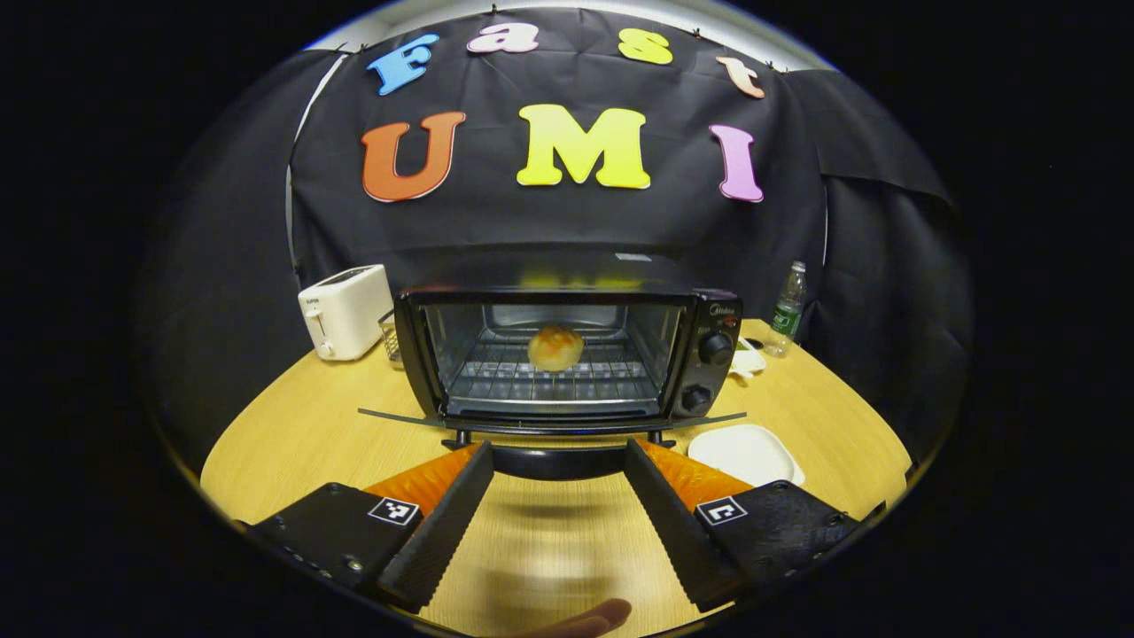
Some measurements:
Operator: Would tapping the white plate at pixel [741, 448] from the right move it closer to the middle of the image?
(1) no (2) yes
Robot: 2
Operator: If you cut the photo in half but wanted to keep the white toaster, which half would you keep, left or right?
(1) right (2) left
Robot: 2
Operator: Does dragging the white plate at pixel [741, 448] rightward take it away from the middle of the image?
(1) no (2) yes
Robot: 2
